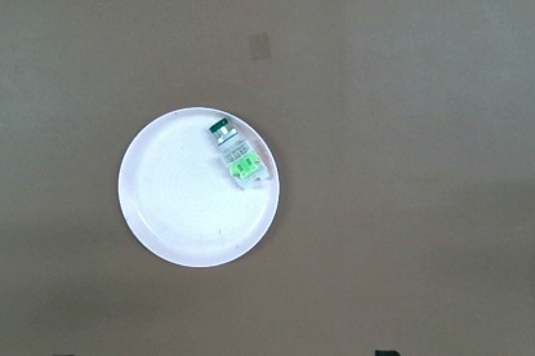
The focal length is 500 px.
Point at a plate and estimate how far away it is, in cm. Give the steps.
Pixel: (183, 204)
Opposite edges: (117, 187), (279, 187)
Size in the image = 279 - 117 = 162 px
Actual size: about 18.6 cm
Distance from the camera = focal length * actual size / size in the image = 500 * 18.6 / 162 = 57.4 cm
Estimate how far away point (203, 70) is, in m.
0.579
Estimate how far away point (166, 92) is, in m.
0.581
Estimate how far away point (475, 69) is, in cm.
58.0
